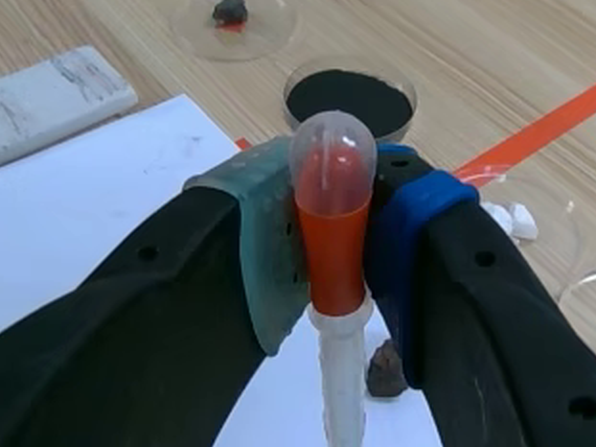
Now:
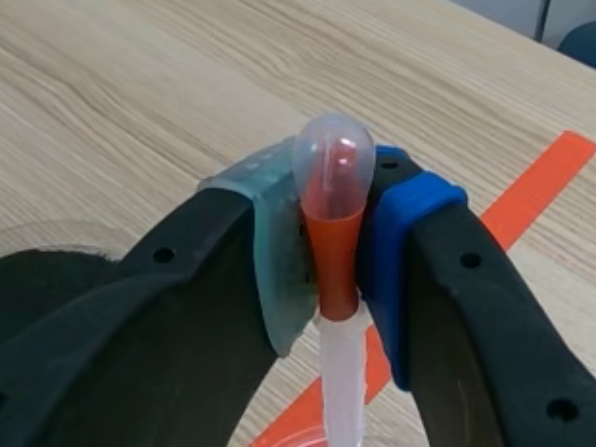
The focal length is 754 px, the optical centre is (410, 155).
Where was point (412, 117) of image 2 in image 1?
[553, 30]
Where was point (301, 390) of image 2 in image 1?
[480, 153]
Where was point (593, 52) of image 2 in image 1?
out of view
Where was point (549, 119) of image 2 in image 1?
out of view
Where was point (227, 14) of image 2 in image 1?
out of view
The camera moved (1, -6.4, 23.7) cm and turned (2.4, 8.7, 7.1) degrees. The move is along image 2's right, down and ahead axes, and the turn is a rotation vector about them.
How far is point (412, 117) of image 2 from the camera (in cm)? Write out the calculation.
In image 1: (553, 30)
Lens distortion: small
With the camera's turn undone = (553, 30) rotated by (-2.4, -8.7, -7.1) degrees = (422, 55)
Disparity in y = 55 − 117 = -62 px
Pixels from centre = 55 − 155 = -100 px
Depth = (focal length × move down − pixels from centre × move ahead) / disparity = (754 × (-6.4) − (-100) × 23.7) / (-62) = (-4825.6 − (-2370)) / (-62) = -2455.6 / (-62) = 39.6 cm
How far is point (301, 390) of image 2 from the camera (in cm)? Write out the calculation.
In image 1: (480, 153)
Lens distortion: small
With the camera's turn undone = (480, 153) rotated by (-2.4, -8.7, -7.1) degrees = (367, 183)
Disparity in y = 183 − 390 = -207 px
Pixels from centre = 183 − 155 = 28 px
Depth = (focal length × move down − pixels from centre × move ahead) / disparity = (754 × (-6.4) − 28 × 23.7) / (-207) = (-4825.6 − 663.6) / (-207) = -5489.2 / (-207) = 26.5 cm
